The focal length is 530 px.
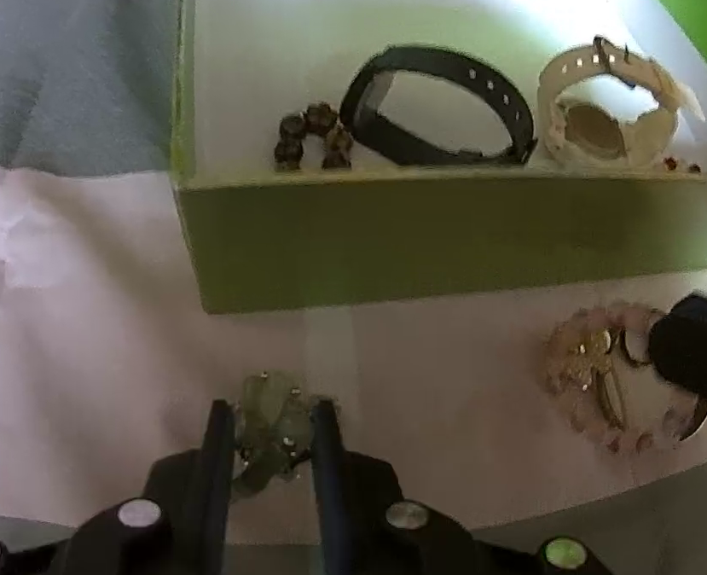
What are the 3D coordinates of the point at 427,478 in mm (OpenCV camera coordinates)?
(24, 59, 155)

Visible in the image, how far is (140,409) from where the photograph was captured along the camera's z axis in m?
0.148

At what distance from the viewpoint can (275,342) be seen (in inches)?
6.52

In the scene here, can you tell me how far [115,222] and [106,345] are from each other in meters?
0.047

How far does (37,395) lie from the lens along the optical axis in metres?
0.143

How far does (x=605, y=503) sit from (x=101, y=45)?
0.943ft

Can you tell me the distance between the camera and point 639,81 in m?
0.174

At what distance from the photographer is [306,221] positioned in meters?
0.123

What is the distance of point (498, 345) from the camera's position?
0.179m

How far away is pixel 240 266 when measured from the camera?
0.454 ft

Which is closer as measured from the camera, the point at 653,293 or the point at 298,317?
the point at 298,317

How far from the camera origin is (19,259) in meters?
0.160

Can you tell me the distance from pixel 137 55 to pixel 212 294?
0.136 metres

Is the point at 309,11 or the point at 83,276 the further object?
the point at 309,11

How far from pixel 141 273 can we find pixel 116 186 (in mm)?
39

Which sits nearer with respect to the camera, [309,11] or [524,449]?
[524,449]

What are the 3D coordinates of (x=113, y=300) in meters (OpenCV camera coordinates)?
(-0.079, 0.005, 0.161)

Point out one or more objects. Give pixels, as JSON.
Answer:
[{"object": "pale green bracelet", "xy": [269, 427]}, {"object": "pink bead bracelet", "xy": [585, 388]}]
